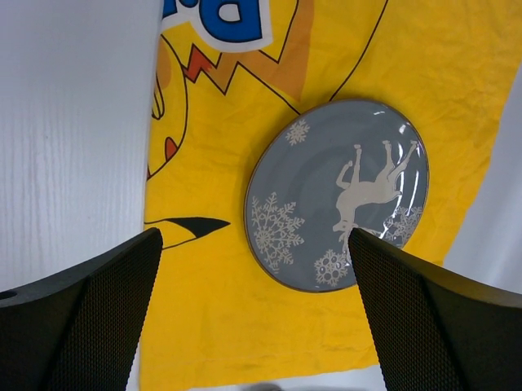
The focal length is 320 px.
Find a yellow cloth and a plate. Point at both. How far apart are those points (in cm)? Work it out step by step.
Yellow cloth: at (223, 325), depth ≈ 35.9 cm
Plate: at (345, 167), depth ≈ 33.1 cm
Offset across the image ≈ 21.8 cm
Depth offset = 35.9 − 33.1 = 2.8 cm
Total distance = √(offset across the image² + depth offset²) = √(21.8² + 2.8²) = 22.0 cm
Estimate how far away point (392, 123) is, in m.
0.319
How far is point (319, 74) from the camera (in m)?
0.294
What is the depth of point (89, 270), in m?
0.094
